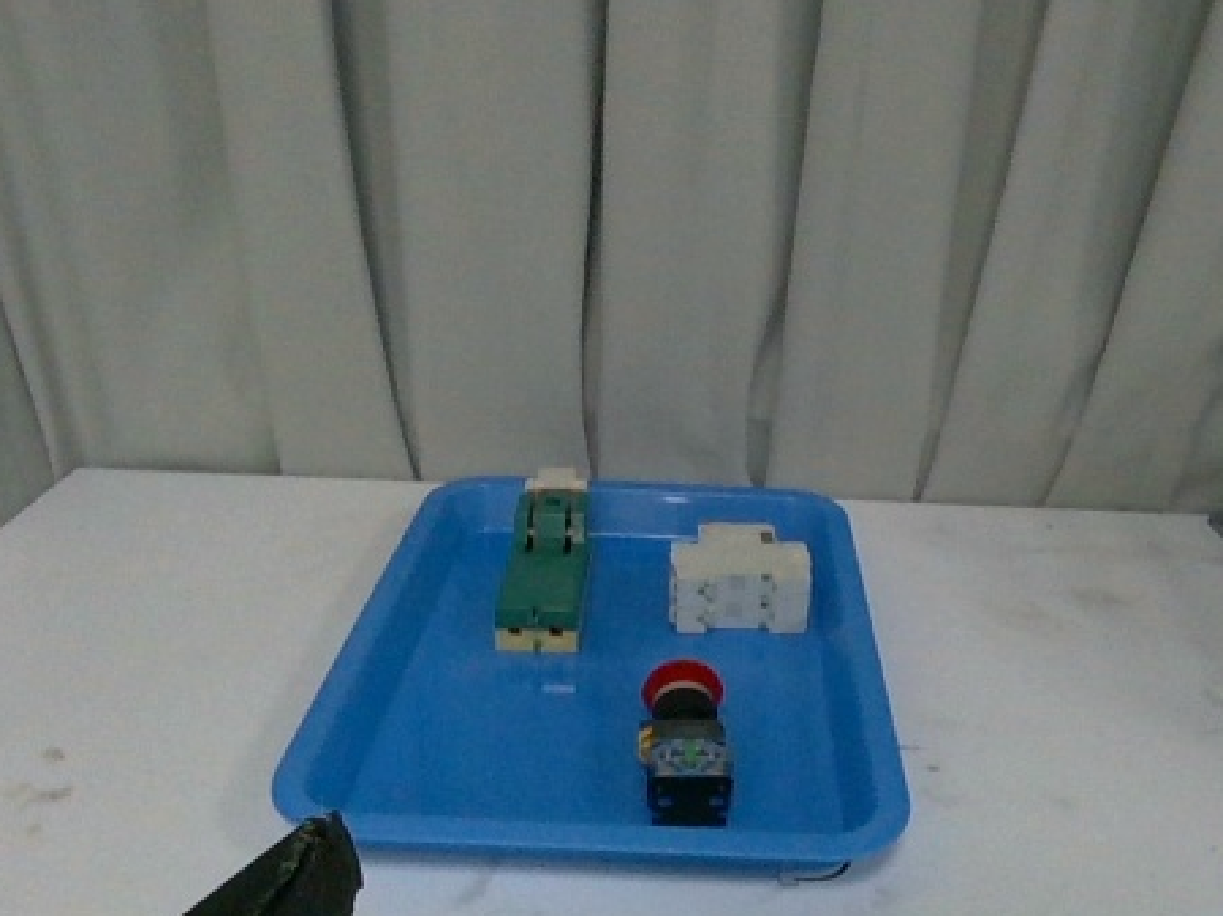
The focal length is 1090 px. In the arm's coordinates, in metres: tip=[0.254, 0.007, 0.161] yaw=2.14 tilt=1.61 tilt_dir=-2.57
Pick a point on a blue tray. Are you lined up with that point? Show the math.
Blue tray: pixel (452, 746)
Spot straight below the gripper: below the image
Gap right in the image ≈ -0.106 m
Gap up in the image ≈ 0.344 m
Image right, in the arm's axes = (cos(yaw), sin(yaw)) = (cos(2.14), sin(2.14)) = (-0.539, 0.842)
Image up, in the arm's axes = (-sin(yaw), cos(yaw)) = (-0.842, -0.539)
Move = gap right * image right + gap up * image up = -0.106 * (-0.539, 0.842) + 0.344 * (-0.842, -0.539) = (-0.233, -0.275) m
New position = tip + move = (0.254, 0.007) + (-0.233, -0.275) = (0.021, -0.268) m
Length of the move = sqrt((-0.233)^2 + (-0.275)^2) = 0.360 m
Lined up (within 0.02 m)? 0.360 >= 0.02, so no
